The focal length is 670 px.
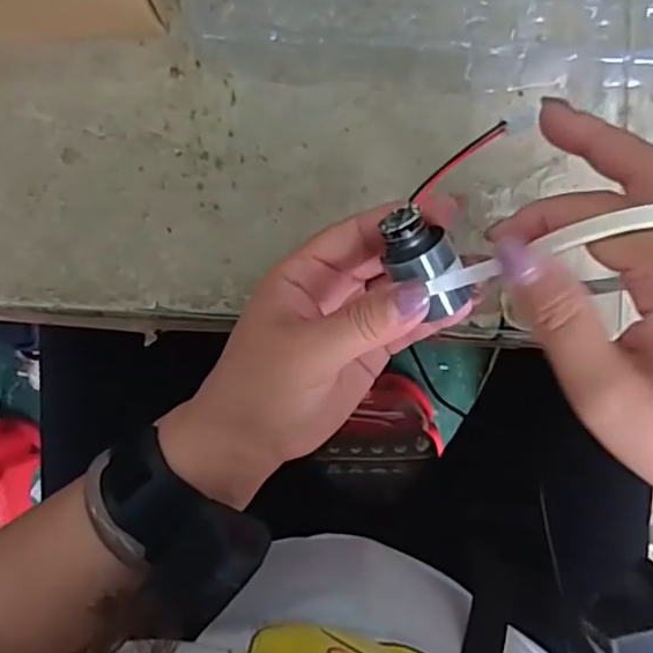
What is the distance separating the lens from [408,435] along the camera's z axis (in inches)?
21.93

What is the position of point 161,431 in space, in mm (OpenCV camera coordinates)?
(-75, 47, 302)

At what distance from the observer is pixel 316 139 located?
357 mm

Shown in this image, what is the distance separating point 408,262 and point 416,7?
17.6cm

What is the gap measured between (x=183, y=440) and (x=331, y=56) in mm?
218

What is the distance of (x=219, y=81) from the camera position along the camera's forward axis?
0.361 metres

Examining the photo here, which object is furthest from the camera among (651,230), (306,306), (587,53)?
(587,53)

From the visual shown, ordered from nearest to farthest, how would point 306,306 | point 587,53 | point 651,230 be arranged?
point 651,230 < point 306,306 < point 587,53

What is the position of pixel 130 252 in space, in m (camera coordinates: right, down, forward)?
(-0.104, -0.040, 0.353)

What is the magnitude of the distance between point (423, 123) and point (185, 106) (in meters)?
0.129

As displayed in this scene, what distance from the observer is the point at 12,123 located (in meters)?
0.360

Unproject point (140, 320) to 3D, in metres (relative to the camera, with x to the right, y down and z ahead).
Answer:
(-0.100, -0.004, 0.359)

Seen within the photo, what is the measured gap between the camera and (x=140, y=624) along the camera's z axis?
0.280 meters

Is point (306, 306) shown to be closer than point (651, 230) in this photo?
No

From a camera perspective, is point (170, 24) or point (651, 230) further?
point (170, 24)

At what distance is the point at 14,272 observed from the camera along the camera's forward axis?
0.350 metres

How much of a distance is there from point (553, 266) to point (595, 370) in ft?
0.120

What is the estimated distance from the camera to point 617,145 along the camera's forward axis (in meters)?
0.241

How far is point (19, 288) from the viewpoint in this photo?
13.86 inches

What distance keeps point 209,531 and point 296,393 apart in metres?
0.064

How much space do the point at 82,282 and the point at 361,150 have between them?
0.164 meters

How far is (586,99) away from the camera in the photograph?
1.162ft
